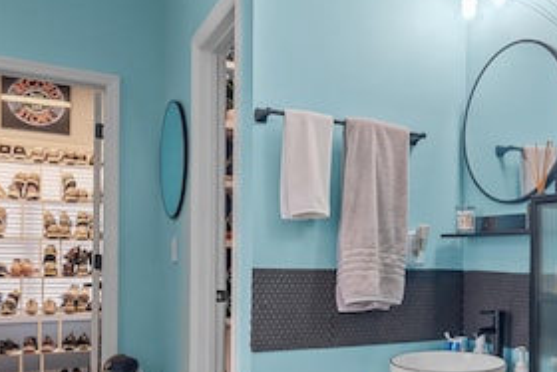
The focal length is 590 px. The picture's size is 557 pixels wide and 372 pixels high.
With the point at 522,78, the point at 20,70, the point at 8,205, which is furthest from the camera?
the point at 8,205

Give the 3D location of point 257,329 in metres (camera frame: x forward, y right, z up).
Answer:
(2.13, -0.06, -0.51)

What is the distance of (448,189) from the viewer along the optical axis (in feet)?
7.99

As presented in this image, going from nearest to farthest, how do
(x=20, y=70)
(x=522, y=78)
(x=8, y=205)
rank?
(x=522, y=78)
(x=20, y=70)
(x=8, y=205)

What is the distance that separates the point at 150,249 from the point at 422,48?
225 cm

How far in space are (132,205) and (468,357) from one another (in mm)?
2474

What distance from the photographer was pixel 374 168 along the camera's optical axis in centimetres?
218

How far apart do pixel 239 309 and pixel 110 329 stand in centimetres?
182

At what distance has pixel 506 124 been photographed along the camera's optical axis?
2203 millimetres

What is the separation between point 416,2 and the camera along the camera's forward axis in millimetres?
2471

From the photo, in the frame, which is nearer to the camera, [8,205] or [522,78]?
[522,78]

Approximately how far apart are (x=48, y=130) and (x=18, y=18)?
2.20 metres

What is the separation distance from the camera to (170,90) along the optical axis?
3.75 m

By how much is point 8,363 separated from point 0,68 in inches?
113

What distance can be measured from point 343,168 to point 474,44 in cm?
82

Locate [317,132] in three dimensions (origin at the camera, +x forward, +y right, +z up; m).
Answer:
(2.16, 0.15, 0.19)

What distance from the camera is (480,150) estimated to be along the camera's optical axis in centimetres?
233

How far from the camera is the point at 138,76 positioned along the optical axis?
4014 millimetres

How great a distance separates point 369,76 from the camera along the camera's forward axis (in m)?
2.35

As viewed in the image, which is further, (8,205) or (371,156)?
(8,205)

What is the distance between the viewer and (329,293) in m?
2.22

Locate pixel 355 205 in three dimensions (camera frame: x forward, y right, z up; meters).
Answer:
(2.17, 0.29, -0.07)

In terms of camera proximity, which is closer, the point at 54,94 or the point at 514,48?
the point at 514,48
